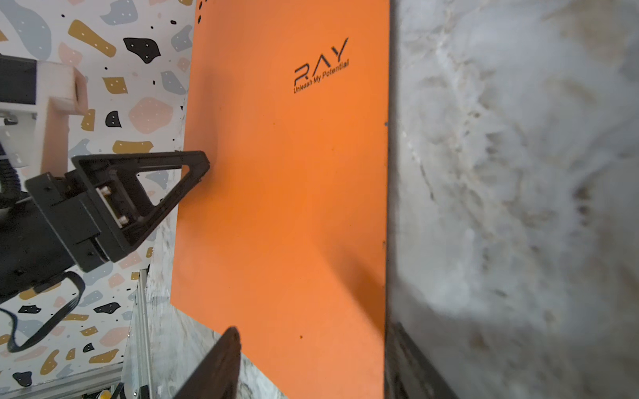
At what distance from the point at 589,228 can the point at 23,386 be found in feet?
2.987

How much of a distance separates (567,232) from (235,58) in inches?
8.64

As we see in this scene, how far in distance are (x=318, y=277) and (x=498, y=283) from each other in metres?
0.074

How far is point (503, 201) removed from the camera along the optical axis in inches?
2.95

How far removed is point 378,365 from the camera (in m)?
0.102

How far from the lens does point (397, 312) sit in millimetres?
97

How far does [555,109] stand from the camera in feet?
0.222

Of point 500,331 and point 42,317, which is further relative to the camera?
point 42,317

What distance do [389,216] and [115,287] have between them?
651mm

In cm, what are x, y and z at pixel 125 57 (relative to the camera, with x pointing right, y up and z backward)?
(-27.8, 19.1, -36.6)

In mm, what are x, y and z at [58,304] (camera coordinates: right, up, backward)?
(-498, -187, -502)

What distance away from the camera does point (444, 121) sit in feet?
0.290

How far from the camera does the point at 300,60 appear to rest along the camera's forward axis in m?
0.144

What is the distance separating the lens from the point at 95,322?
1.848 feet

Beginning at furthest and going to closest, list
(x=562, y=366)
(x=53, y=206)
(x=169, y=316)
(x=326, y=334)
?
(x=169, y=316) → (x=53, y=206) → (x=326, y=334) → (x=562, y=366)

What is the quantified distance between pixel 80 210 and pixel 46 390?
69.7cm

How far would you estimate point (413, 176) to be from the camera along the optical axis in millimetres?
96

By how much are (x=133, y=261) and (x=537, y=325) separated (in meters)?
0.645

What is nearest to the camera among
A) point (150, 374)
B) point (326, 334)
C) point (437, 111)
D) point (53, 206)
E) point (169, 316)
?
point (437, 111)

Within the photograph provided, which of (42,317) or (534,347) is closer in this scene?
(534,347)

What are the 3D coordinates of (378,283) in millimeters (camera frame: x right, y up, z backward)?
(23, -30, -103)

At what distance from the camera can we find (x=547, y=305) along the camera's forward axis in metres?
0.067

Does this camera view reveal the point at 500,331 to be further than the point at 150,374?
No
